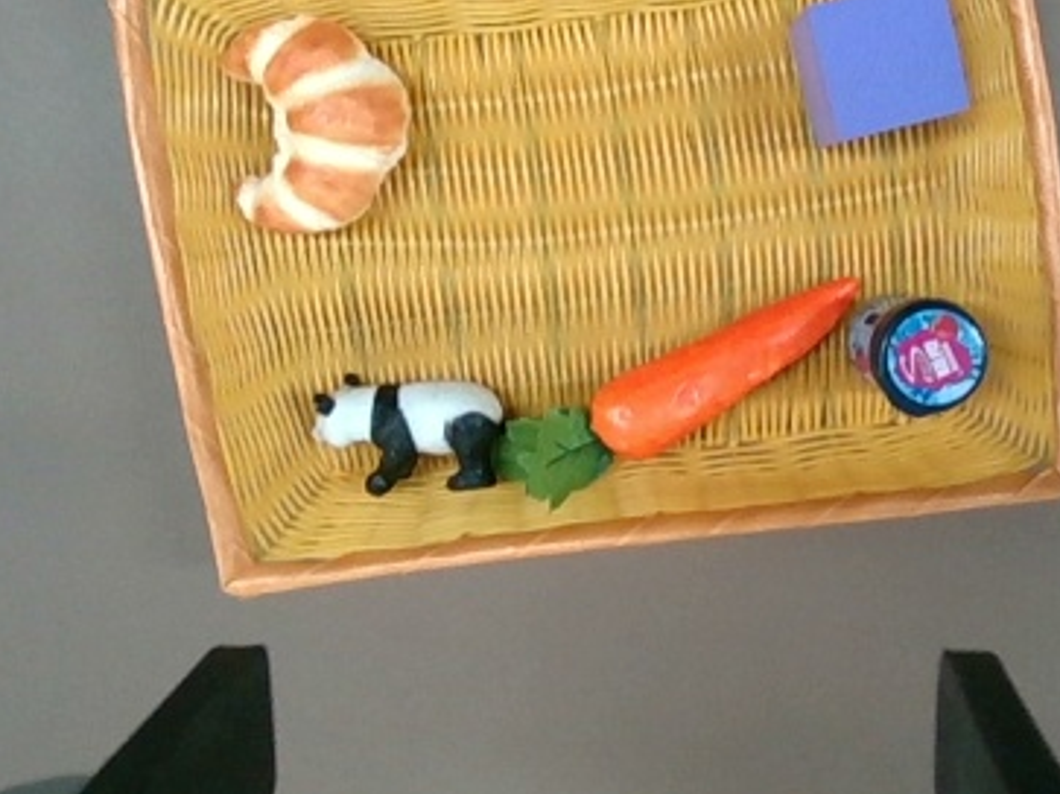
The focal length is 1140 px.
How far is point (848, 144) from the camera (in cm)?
55.2
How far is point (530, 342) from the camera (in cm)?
55.9
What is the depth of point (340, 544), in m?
0.531
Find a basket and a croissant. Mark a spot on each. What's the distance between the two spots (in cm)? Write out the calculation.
Basket: pixel (611, 188), depth ≈ 55.4 cm
Croissant: pixel (337, 100), depth ≈ 50.9 cm
Offset across the image ≈ 12.6 cm
Depth offset = 55.4 − 50.9 = 4.5 cm
Distance = √(offset across the image² + depth offset²) = √(12.6² + 4.5²) = 13.4 cm
